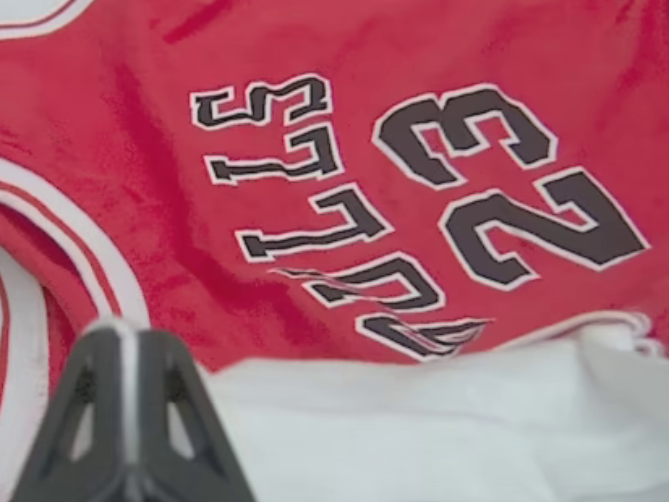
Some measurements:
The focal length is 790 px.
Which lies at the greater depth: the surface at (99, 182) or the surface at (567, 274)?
the surface at (567, 274)

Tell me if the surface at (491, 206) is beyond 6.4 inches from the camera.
yes

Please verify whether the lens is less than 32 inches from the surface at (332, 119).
yes

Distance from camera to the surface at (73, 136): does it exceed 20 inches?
no

